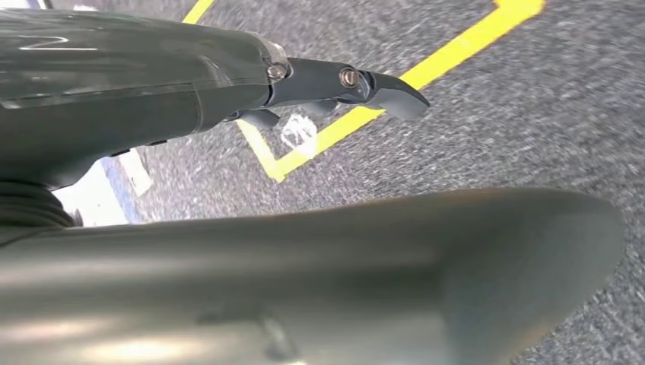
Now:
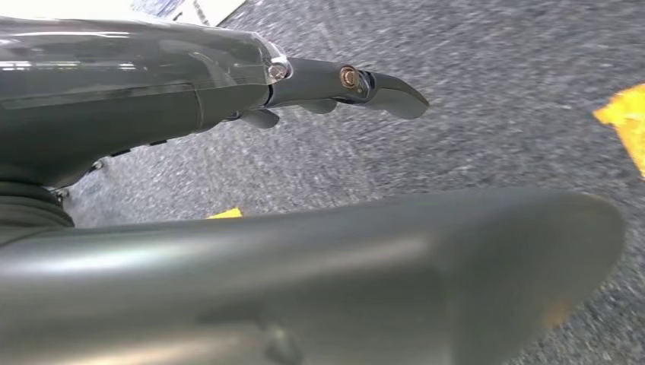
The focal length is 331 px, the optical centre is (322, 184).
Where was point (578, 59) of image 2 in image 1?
[641, 159]
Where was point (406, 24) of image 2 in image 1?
[454, 94]
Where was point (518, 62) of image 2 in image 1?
[573, 151]
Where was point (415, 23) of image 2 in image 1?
[464, 94]
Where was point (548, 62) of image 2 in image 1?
[606, 156]
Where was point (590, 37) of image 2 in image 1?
out of view
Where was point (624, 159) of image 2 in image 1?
out of view
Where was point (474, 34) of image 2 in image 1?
[526, 115]
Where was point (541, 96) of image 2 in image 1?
[596, 189]
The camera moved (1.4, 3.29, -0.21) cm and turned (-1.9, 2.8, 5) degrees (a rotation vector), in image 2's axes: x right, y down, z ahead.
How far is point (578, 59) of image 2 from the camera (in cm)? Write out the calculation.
In image 1: (641, 159)
Lens distortion: small
Corrected for the turn = (641, 159) rotated by (1.9, -2.8, -5) degrees = (609, 123)
Shift in y = 123 - 59 = 64 px
Pixels from centre = 123 - 184 = -61 px
Depth = (focal length · move down - pixels from centre · move ahead) / shift = (331 · 3.29 - (-61) · (-0.21)) / 64 = (1088.99 - 12.81) / 64 = 1076.18 / 64 = 16.8 cm
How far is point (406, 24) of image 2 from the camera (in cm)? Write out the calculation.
In image 1: (454, 94)
Lens distortion: small
Corrected for the turn = (454, 94) rotated by (1.9, -2.8, -5) degrees = (428, 73)
Shift in y = 73 - 24 = 49 px
Pixels from centre = 73 - 184 = -111 px
Depth = (focal length · move down - pixels from centre · move ahead) / shift = (331 · 3.29 - (-111) · (-0.21)) / 49 = (1088.99 - 23.31) / 49 = 1065.68 / 49 = 21.7 cm
